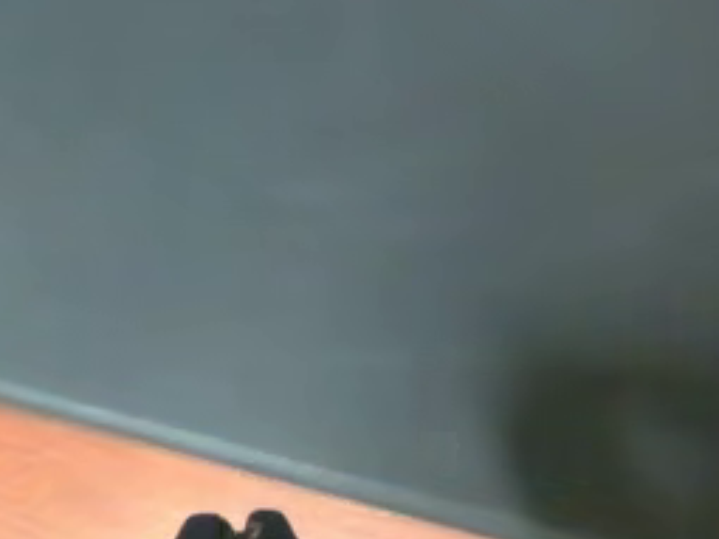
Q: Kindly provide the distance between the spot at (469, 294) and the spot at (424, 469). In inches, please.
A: 1.3 inches.
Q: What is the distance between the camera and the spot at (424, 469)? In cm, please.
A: 17.0 centimetres.
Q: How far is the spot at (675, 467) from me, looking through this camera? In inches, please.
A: 6.5 inches.
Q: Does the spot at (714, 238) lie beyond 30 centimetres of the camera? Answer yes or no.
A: No.
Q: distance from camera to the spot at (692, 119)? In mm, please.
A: 181 millimetres.
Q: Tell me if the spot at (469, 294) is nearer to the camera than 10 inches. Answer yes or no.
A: Yes.
